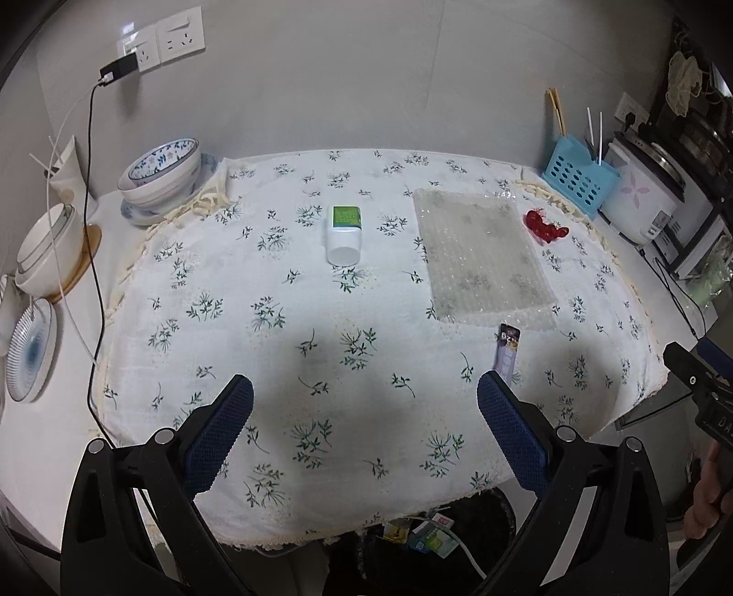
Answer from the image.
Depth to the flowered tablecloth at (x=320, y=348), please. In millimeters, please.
It's roughly 268 millimeters from the lens.
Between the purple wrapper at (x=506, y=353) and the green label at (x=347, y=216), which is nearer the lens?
It's the purple wrapper.
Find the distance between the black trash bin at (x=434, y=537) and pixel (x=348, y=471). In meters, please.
Around 0.453 meters, point to point.
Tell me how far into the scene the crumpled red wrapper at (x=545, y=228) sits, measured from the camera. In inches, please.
Around 15.0 inches.
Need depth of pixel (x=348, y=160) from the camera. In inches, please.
Roughly 17.9 inches.
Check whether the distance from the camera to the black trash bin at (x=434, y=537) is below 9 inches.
no
